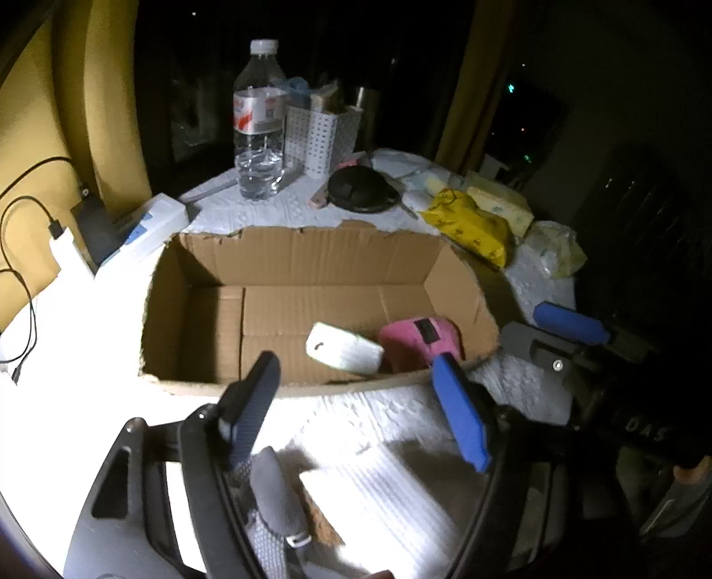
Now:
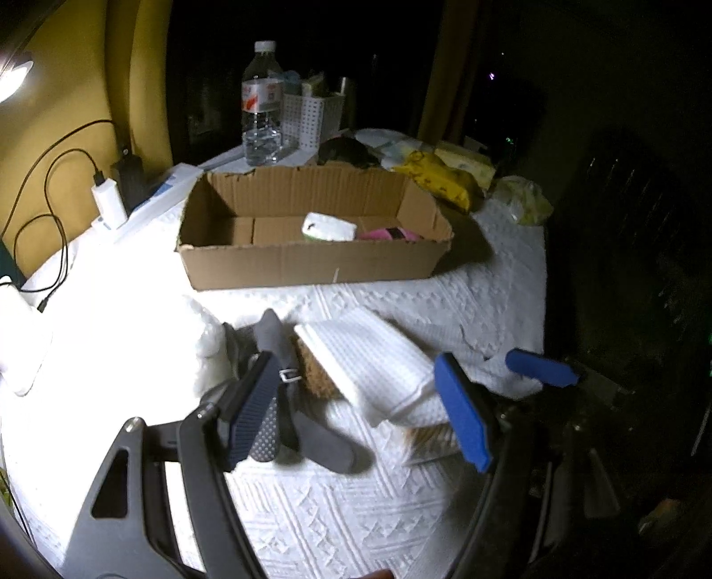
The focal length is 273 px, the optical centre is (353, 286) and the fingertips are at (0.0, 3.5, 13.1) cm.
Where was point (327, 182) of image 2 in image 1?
[341, 247]
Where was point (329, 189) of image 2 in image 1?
[342, 254]
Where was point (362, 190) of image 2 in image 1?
[384, 257]
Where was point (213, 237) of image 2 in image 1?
[192, 316]
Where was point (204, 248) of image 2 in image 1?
[174, 382]
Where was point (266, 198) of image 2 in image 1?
[259, 265]
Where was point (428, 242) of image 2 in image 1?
[472, 360]
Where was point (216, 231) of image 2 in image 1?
[196, 306]
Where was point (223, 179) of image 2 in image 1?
[201, 242]
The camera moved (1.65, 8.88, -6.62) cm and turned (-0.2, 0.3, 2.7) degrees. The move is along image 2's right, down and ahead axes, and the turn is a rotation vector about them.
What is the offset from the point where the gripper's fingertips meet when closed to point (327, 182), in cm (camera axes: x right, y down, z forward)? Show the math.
Match in image 1: (341, 247)
Lens distortion: too large to triangulate
Depth by eye ≈ 30.6 cm
Right of the camera ≈ -3.1 cm
Down from the camera ≈ -12.4 cm
From the fingertips = (right, down, depth) - fingertips = (-3.1, -12.4, 30.6) - (0.0, 3.5, 13.1) = (-3.1, -15.9, 17.5) cm
Would the fingertips close on that exact spot? no
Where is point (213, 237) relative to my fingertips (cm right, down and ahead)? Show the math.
Match in image 1: (192, 316)
Lens distortion: too large to triangulate
Depth by eye ≈ 27.7 cm
Right of the camera ≈ -16.0 cm
Down from the camera ≈ -5.6 cm
From the fingertips = (right, down, depth) - fingertips = (-16.0, -5.6, 27.7) - (0.0, 3.5, 13.1) = (-16.0, -9.1, 14.6) cm
Would the fingertips close on that exact spot? no
